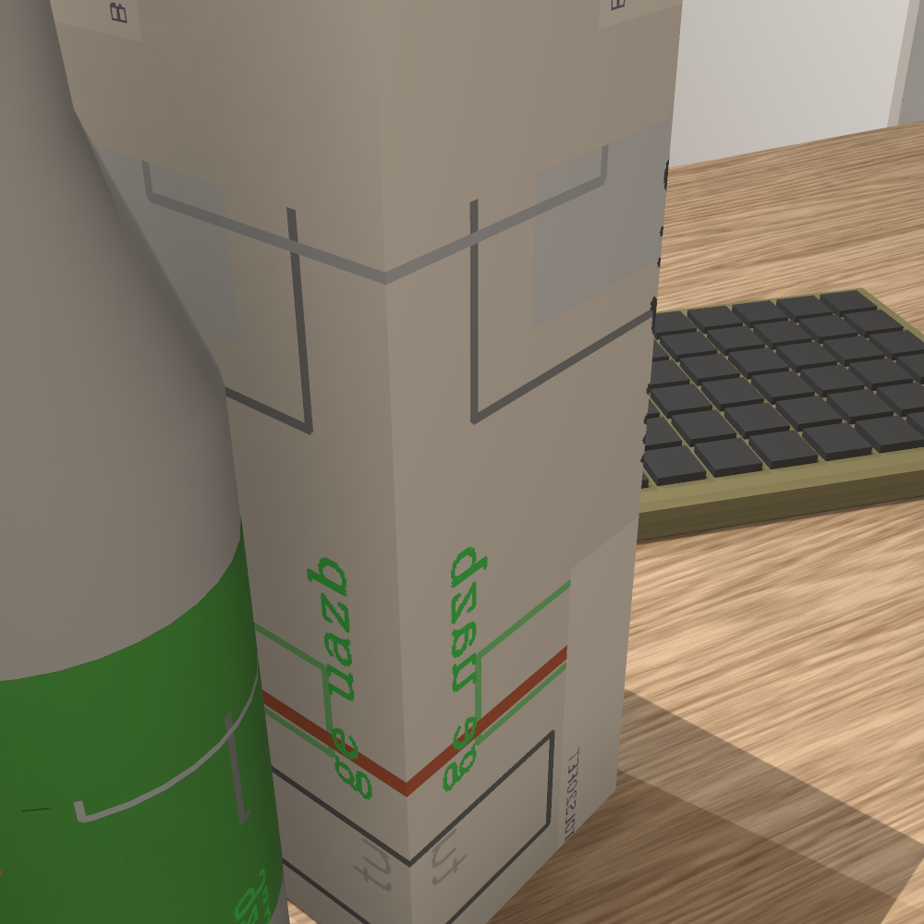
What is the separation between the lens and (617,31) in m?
0.186

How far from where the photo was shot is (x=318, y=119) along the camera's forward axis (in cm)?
16.0

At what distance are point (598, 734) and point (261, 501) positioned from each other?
105mm

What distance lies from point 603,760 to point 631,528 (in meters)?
0.062

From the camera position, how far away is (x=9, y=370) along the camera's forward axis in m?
0.142

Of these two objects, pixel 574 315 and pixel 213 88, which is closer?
pixel 213 88

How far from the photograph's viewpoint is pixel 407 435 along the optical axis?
18.0 cm

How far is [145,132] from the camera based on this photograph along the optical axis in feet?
0.608

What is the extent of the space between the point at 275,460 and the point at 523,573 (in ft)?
0.166

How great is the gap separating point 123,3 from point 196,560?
0.080m

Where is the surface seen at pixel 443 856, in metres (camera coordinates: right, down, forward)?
(-0.004, 0.075, 0.234)

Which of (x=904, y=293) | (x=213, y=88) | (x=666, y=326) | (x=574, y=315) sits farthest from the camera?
(x=904, y=293)

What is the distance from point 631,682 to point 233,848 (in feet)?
0.501

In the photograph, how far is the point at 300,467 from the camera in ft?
0.639

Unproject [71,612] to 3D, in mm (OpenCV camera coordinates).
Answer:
(-49, 19, 154)

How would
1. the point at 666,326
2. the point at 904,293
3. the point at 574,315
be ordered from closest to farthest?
the point at 574,315
the point at 666,326
the point at 904,293

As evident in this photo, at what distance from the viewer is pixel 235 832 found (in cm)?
19.4

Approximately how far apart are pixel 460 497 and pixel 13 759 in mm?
76

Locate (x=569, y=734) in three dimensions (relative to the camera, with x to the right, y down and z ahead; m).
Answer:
(0.023, 0.057, 0.260)

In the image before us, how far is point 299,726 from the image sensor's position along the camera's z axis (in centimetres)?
23.0

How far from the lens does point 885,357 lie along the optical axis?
45.2 centimetres

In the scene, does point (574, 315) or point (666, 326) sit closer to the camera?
point (574, 315)

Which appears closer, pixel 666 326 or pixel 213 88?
pixel 213 88
